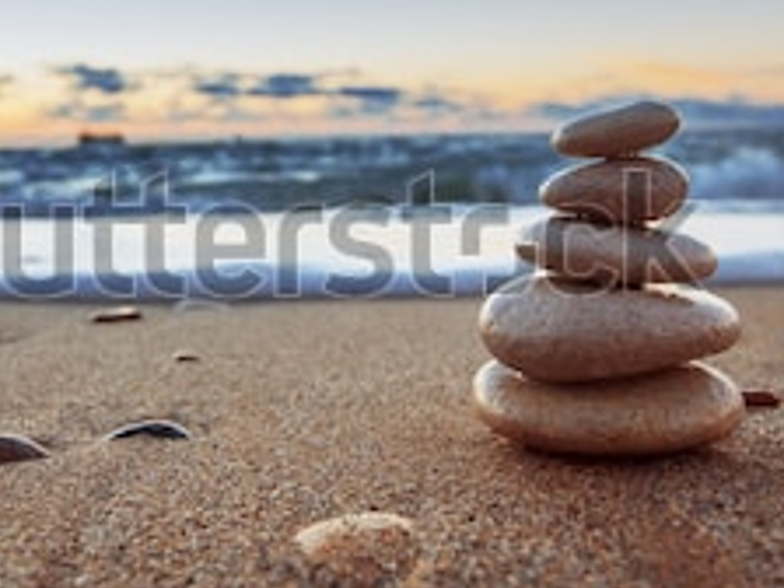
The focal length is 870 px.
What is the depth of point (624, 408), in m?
0.29
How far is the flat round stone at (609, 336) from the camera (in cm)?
29.3
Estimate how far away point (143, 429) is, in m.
0.37
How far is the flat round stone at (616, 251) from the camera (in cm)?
30.8
